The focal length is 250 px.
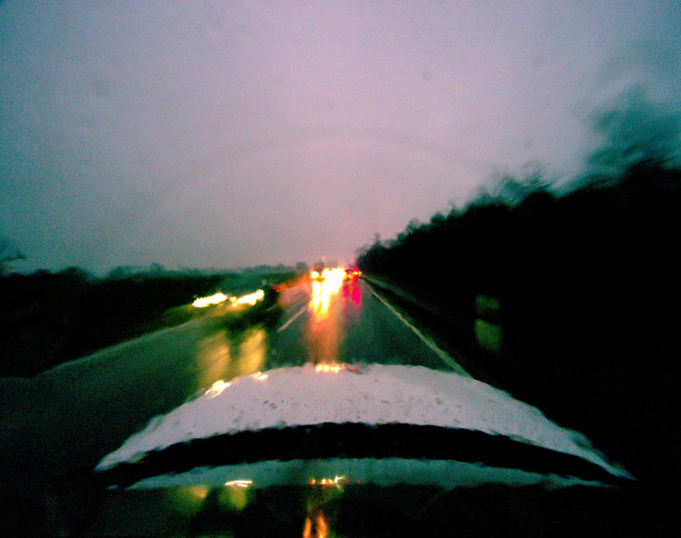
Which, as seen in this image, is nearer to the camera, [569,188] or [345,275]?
[569,188]

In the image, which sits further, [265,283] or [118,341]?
[265,283]

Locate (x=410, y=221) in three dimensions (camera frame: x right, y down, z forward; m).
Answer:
(8.54, -5.97, 33.19)

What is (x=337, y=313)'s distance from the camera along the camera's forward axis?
850cm

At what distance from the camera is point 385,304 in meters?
11.1

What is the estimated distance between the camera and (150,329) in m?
7.64

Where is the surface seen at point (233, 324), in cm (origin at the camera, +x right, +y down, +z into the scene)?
(-384, 194, 873)

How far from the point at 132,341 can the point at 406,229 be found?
35528 mm

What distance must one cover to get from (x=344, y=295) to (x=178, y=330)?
17.9 metres

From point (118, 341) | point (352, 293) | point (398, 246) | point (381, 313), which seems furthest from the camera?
point (398, 246)

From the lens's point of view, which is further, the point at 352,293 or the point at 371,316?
the point at 352,293

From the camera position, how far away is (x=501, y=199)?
12.6 meters

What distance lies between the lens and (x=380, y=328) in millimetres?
6483

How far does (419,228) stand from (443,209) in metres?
6.96

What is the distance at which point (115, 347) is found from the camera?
18.6ft

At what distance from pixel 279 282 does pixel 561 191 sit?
12.7 metres

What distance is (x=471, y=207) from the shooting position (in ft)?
49.9

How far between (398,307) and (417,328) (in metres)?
3.39

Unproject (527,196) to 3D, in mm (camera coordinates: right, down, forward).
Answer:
(8121, -3123, 11361)

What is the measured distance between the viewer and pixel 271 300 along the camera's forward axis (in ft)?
31.3

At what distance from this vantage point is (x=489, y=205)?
1429cm

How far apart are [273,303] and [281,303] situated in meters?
1.08

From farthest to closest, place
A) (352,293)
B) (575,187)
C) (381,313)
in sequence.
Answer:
(352,293)
(575,187)
(381,313)
